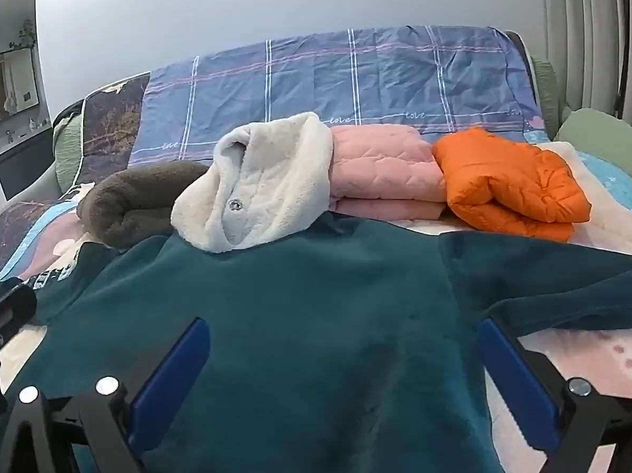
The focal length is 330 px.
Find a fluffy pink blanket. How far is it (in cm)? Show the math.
Pixel: (384, 169)
Edge pixels: (330, 172), (441, 172)
Size in pixels = 441 − 330 = 111 px
Physical size ≈ 16.3 cm
Depth = focal length × physical size ÷ size in pixels = 330 × 16.3 ÷ 111 = 48.5 cm
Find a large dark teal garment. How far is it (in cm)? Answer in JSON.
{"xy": [328, 444], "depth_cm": 20.5}
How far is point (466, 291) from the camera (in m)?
0.298
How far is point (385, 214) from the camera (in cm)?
47.3
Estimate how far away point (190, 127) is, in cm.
104.8
